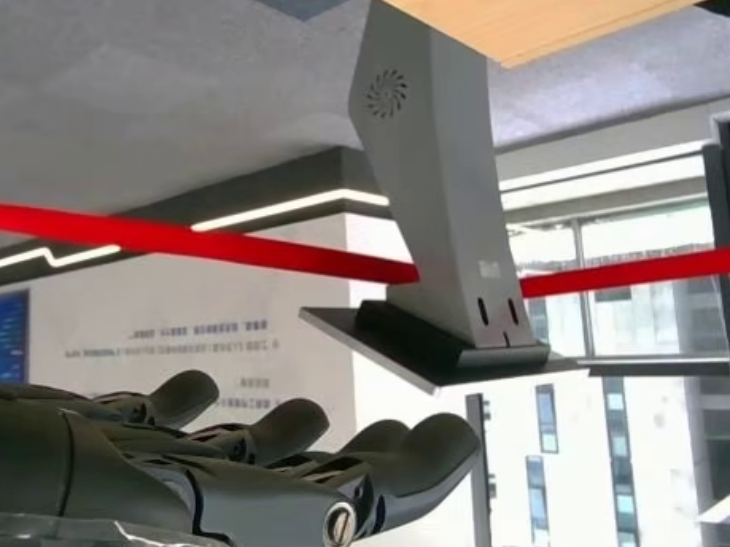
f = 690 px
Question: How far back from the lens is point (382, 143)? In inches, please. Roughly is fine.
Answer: 53 inches

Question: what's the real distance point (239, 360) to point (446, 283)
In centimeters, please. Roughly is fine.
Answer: 287 centimeters

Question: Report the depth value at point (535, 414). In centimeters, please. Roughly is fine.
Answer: 435 centimeters

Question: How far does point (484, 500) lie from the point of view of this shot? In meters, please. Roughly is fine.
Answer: 4.35 meters

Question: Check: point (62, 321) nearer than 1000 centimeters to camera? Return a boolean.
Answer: true

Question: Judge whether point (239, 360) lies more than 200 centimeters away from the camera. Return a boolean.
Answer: true

